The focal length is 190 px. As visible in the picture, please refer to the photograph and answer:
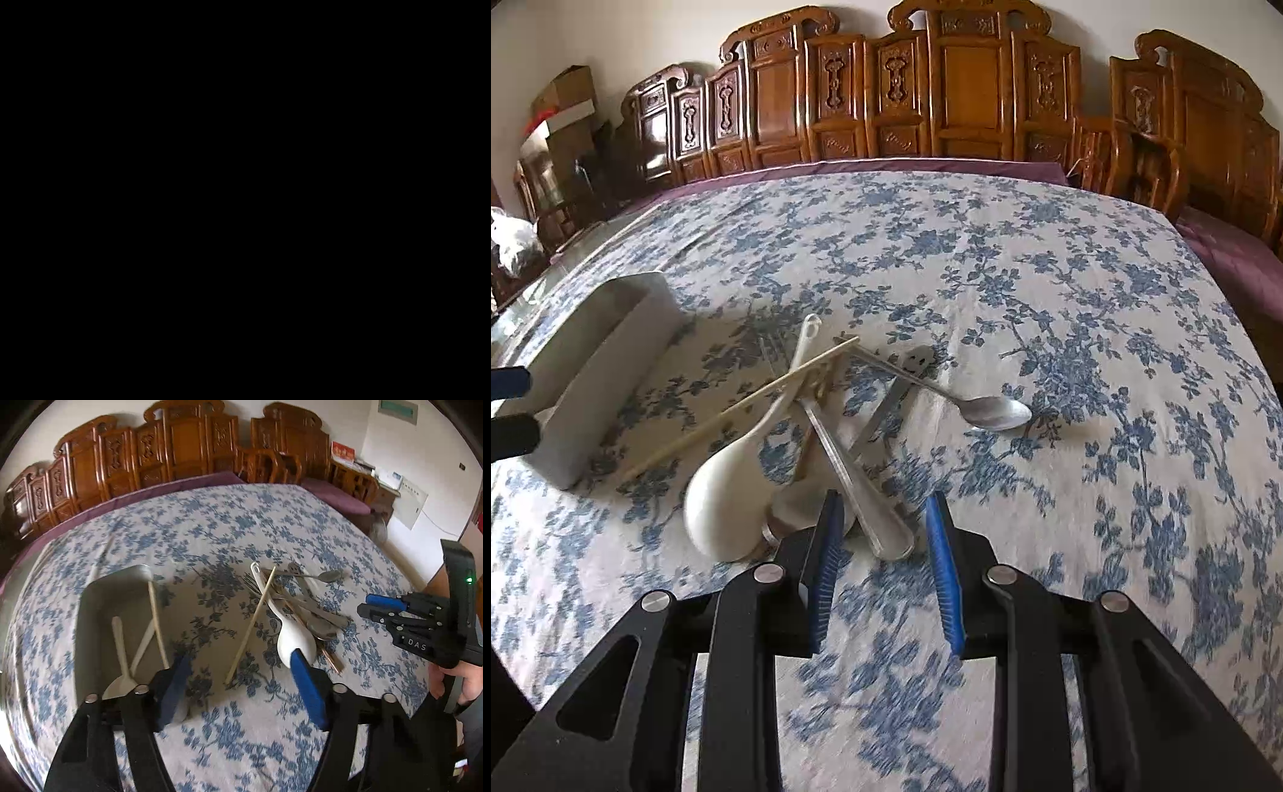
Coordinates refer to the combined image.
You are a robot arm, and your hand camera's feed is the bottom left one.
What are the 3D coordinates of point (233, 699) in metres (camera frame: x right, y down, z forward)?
(-0.009, 0.105, 0.190)

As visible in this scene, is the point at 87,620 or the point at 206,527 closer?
the point at 87,620

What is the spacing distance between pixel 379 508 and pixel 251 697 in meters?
1.729

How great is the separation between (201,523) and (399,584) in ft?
1.632

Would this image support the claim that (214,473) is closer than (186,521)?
No

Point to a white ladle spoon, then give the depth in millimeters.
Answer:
[295, 641], 210 millimeters

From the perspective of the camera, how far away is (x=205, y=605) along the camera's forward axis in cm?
26.2

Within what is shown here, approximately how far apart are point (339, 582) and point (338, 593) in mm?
30

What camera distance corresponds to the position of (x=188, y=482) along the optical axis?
0.887 meters

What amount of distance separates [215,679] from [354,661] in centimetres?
19.0

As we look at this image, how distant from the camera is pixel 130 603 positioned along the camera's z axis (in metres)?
0.249

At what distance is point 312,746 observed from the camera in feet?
0.511

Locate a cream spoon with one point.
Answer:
(121,656)

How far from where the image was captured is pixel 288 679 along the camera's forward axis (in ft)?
0.674

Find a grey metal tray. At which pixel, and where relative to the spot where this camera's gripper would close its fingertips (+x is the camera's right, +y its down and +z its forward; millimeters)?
[90, 593], offset (-223, -52, 78)

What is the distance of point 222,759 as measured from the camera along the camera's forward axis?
0.147m

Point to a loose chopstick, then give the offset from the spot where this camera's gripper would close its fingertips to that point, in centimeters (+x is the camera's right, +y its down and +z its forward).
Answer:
[251, 626], offset (1.3, -0.7, 11.3)

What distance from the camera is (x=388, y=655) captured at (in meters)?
0.224

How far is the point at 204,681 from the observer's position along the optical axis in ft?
0.656

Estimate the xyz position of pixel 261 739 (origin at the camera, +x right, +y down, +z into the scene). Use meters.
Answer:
(0.022, 0.146, 0.162)

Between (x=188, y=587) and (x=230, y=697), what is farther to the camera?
(x=188, y=587)
